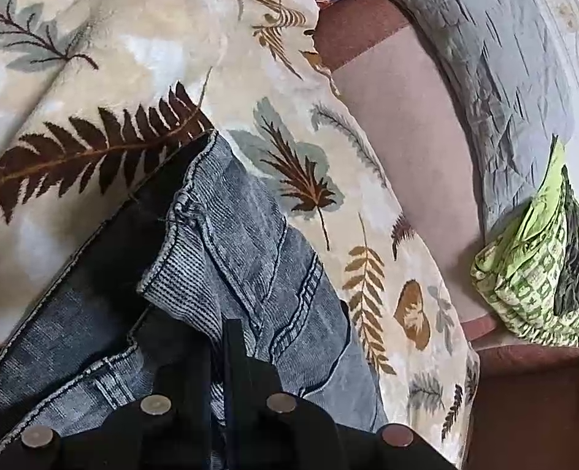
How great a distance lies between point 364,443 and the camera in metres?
0.074

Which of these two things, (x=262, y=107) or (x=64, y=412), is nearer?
(x=64, y=412)

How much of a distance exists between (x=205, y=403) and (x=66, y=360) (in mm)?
88

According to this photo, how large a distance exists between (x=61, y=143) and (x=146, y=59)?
75 millimetres

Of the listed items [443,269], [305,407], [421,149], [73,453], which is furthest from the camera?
[443,269]

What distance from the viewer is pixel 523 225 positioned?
2.062 ft

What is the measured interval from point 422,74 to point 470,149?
0.160 m

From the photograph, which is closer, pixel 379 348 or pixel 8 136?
pixel 8 136

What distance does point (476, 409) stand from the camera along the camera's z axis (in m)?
0.836

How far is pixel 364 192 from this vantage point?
1.621 ft

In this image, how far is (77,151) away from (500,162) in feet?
2.219

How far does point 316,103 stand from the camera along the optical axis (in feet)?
1.467

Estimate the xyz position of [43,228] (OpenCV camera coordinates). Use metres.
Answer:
(-0.107, -0.003, 0.140)

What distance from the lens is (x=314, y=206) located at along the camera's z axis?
0.365m

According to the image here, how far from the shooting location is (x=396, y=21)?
21.37 inches

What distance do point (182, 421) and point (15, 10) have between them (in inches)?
8.93

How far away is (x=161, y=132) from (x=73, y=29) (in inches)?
3.47

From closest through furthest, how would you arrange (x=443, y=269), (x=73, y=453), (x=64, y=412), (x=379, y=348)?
(x=73, y=453)
(x=64, y=412)
(x=379, y=348)
(x=443, y=269)

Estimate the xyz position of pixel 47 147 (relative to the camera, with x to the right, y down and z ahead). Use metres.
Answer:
(-0.099, -0.037, 0.130)

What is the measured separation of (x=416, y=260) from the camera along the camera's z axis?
2.038 feet

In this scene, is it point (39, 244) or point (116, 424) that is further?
point (39, 244)

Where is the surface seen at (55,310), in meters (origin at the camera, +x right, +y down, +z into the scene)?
(-0.099, 0.033, 0.137)

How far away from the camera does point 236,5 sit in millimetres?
294
